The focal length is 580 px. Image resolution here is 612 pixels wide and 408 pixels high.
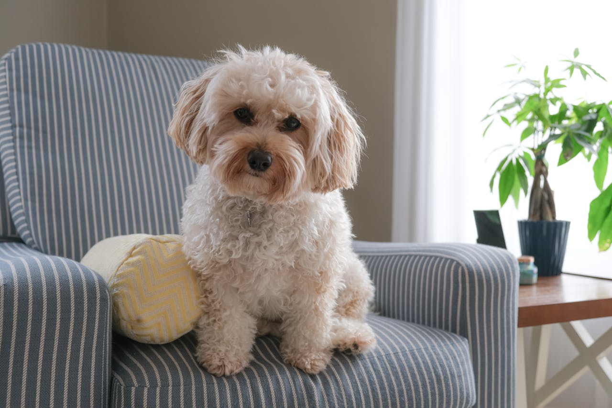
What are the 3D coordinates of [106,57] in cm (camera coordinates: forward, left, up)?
(193, 66, 49)

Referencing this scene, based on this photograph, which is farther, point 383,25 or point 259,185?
point 383,25

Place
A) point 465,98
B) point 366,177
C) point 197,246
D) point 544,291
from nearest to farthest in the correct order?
point 197,246 < point 544,291 < point 465,98 < point 366,177

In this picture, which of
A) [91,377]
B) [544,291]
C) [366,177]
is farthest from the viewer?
[366,177]

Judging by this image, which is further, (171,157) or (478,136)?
(478,136)

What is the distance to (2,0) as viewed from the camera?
2.45 metres

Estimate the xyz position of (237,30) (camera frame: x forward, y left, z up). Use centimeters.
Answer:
(290, 34, 87)

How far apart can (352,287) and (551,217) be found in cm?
90

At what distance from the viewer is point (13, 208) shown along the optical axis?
1.65 metres

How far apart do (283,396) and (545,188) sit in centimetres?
128

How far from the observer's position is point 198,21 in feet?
9.84

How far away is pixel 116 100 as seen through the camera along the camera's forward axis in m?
1.87

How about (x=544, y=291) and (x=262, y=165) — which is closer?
(x=262, y=165)

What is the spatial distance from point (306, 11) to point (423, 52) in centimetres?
67

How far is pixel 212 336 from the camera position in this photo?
3.99 ft

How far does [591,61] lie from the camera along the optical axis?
2.13m

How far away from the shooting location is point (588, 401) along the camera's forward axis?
2.30 meters

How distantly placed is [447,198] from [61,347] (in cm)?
167

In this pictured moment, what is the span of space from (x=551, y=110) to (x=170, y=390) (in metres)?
1.71

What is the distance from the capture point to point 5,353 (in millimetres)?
952

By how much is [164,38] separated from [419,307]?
2188 mm

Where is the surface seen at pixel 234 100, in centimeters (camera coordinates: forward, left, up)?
(114, 14, 20)

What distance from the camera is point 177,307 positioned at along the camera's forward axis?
1.18m
